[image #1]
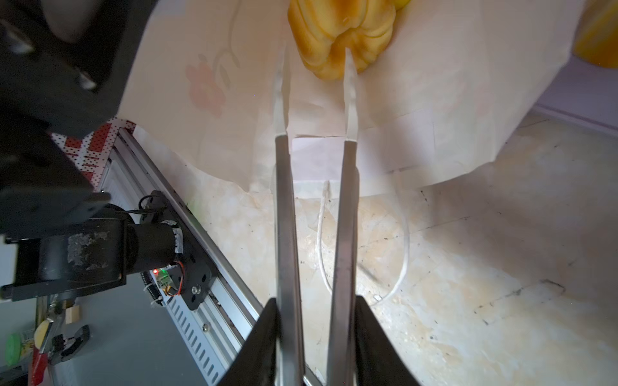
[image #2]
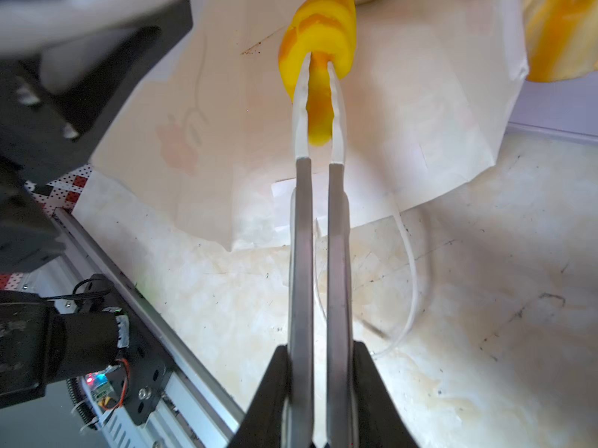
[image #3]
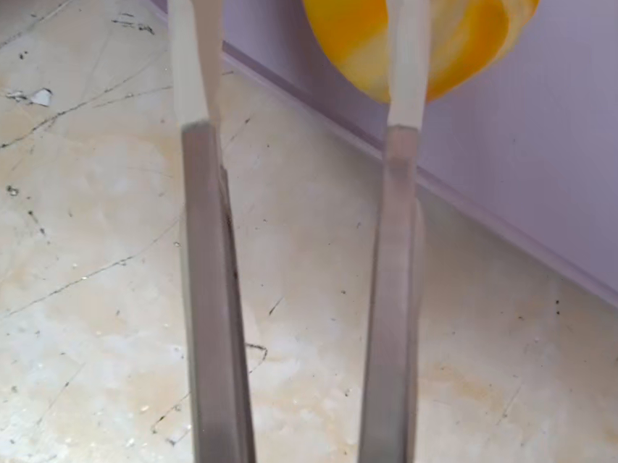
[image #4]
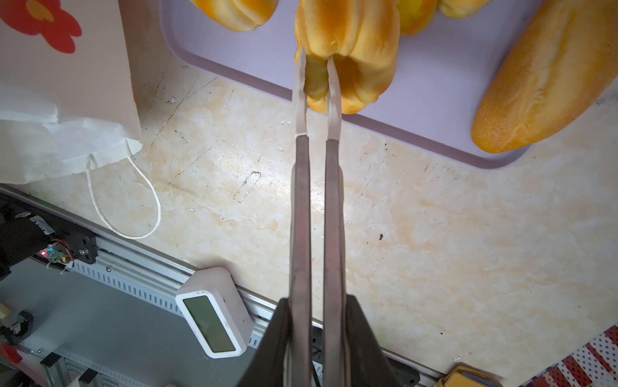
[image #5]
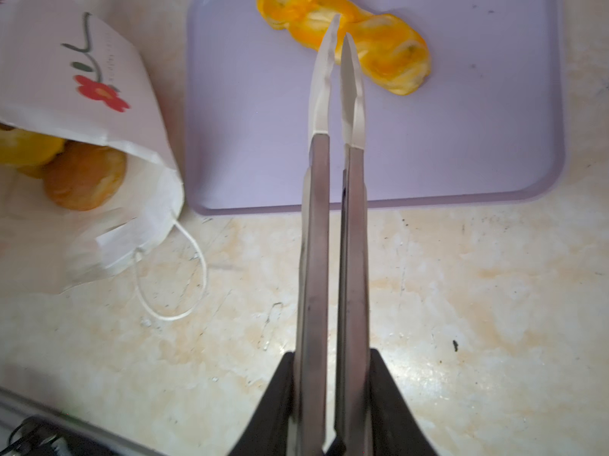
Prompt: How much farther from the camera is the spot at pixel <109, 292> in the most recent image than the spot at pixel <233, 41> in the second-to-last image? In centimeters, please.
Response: 18.0 cm

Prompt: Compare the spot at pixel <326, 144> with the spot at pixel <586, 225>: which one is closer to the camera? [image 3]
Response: The spot at pixel <326, 144>

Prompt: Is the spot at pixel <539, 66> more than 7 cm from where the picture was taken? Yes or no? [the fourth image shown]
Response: Yes

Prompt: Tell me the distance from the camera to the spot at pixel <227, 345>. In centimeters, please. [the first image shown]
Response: Roughly 27.8 cm

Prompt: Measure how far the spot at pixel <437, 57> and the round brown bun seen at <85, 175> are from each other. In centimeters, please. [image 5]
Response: Roughly 42.0 cm

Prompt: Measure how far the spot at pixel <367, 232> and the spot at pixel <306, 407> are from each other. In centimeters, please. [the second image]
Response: Roughly 15.7 cm

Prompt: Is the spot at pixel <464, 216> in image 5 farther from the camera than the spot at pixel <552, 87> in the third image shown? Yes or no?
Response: No

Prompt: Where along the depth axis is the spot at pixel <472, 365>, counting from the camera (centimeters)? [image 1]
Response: Roughly 16.8 cm

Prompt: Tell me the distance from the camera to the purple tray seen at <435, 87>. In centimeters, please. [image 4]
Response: Roughly 20.6 cm

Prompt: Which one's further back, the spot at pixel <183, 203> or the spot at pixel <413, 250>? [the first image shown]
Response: The spot at pixel <183, 203>

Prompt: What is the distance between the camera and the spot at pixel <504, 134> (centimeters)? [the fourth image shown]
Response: Roughly 18.2 cm

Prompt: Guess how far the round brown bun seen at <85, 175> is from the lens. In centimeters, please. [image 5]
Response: Roughly 34.3 cm

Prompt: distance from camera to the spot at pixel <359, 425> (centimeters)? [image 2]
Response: Roughly 7.1 cm

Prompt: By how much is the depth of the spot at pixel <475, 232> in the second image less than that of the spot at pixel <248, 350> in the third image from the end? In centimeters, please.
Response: 3.6 cm

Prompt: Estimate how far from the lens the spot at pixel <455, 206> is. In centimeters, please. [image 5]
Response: Roughly 21.7 cm

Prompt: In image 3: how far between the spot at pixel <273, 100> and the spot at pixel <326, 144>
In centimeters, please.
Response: Roughly 2.9 cm

